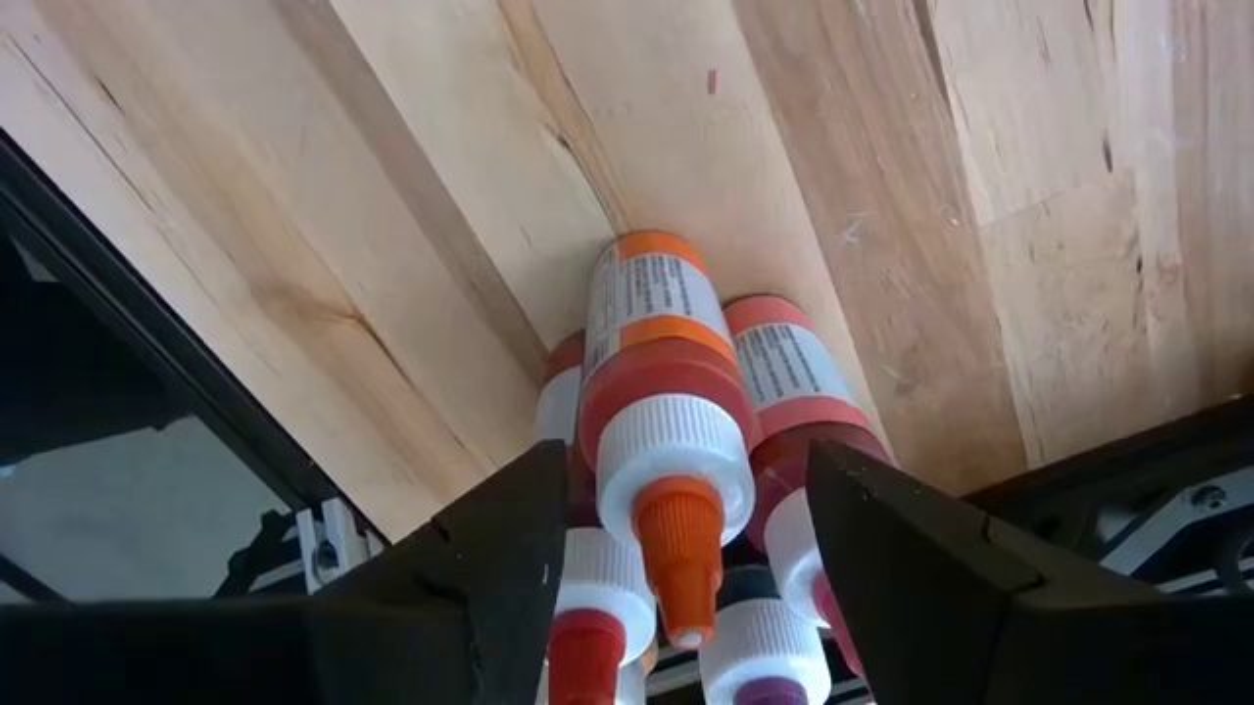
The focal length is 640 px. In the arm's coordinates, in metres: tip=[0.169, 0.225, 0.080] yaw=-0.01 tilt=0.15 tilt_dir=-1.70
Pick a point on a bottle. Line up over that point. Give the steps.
Bottle: pixel (669, 422)
Spot straight below the gripper: (700, 462)
Offset right in the image ≈ -0.006 m
Offset up in the image ≈ 0.010 m
Image right, in the arm's axes = (cos(yaw), sin(yaw)) = (cos(-0.01), sin(-0.01)) = (1.000, -0.010)
Image up, in the arm's axes = (-sin(yaw), cos(yaw)) = (0.010, 1.000)
Move = offset right × image right + offset up × image up = -0.006 × (1.000, -0.010) + 0.010 × (0.010, 1.000) = (-0.006, 0.010) m
New position = tip + move = (0.169, 0.225) + (-0.006, 0.010) = (0.163, 0.235) m
Length of the move = √((-0.006)² + 0.010²) = 0.012 m
Lined up to begin with (within 0.02 m)? 0.012 < 0.02, so yes
